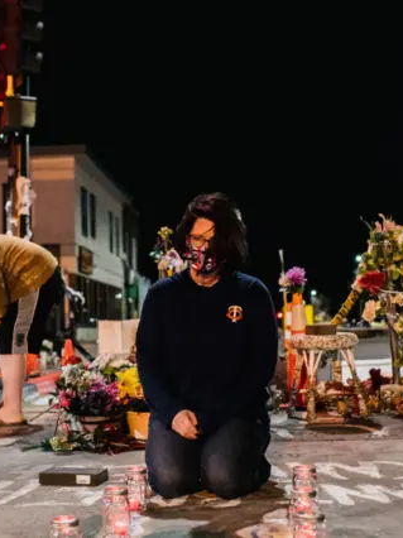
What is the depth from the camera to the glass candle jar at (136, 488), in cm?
385.9
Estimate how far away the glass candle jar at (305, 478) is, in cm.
378.9
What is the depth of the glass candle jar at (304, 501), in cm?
323.0
